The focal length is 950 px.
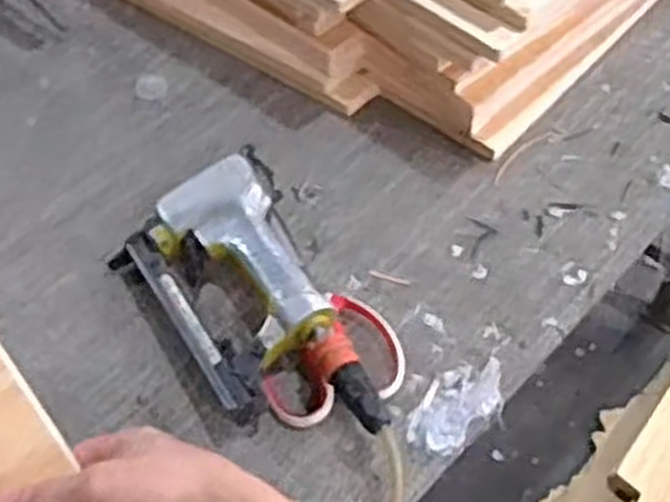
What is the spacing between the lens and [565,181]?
2.559ft

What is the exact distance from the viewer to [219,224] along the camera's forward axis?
2.373 feet

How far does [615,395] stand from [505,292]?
577 mm

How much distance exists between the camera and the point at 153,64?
877 mm

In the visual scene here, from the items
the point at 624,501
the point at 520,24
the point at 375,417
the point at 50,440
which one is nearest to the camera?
the point at 50,440

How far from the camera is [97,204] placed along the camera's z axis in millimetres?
781

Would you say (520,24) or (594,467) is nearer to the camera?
(520,24)

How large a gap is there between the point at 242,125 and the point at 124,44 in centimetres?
16.0

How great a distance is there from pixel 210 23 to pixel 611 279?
0.433 m

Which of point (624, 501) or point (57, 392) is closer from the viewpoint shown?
point (57, 392)

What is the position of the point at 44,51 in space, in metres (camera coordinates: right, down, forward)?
(-0.271, -0.187, 0.896)

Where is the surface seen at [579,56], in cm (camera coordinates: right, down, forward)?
(21.7, -17.3, 83.2)

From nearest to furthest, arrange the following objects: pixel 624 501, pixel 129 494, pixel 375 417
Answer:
1. pixel 129 494
2. pixel 375 417
3. pixel 624 501

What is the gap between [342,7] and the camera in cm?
75.6

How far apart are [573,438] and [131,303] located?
0.683 meters

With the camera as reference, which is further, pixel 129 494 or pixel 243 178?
pixel 243 178

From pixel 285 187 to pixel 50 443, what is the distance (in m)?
0.319

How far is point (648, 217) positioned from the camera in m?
0.755

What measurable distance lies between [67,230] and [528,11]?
1.314ft

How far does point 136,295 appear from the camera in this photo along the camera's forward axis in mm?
730

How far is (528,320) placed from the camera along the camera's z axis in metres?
0.704

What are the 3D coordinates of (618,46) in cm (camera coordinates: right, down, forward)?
(26.3, -19.0, 87.0)

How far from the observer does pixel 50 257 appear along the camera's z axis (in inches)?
29.66
